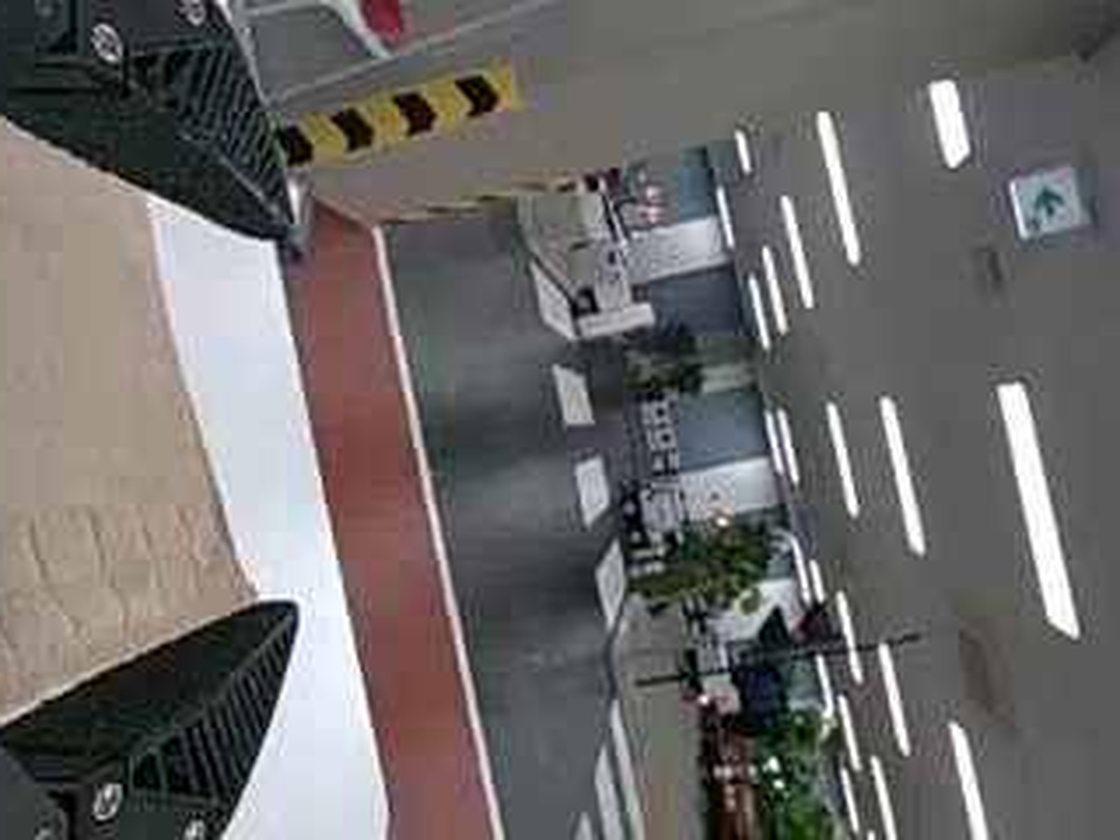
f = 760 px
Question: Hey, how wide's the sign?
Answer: 0.22 m

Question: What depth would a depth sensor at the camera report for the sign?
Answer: 2.77 m

